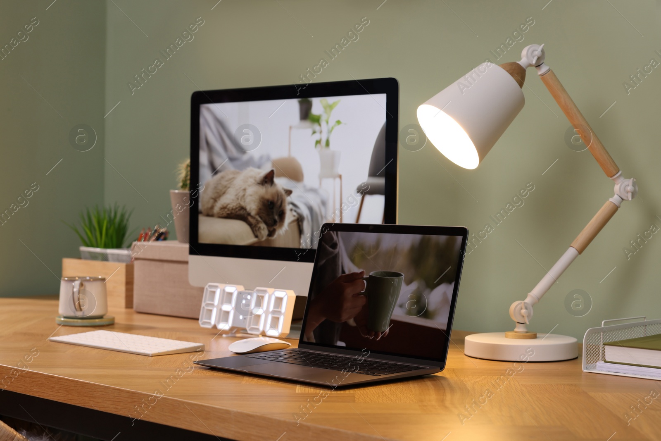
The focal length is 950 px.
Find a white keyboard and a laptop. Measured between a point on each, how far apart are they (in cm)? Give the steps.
White keyboard: pixel (129, 342), depth: about 130.3 cm
Laptop: pixel (369, 307), depth: about 123.7 cm
Gap across the image: about 33.0 cm
Depth gap = 130.3 - 123.7 = 6.6 cm
Distance = sqrt(gap across the image^2 + depth gap^2) = sqrt(33.0^2 + 6.6^2) = 33.7 cm
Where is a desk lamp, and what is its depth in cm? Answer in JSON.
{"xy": [473, 139], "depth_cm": 123.6}
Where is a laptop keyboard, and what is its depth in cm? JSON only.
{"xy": [334, 362], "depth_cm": 117.8}
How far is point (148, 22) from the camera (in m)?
1.94
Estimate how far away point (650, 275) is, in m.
1.37
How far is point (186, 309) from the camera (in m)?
1.59
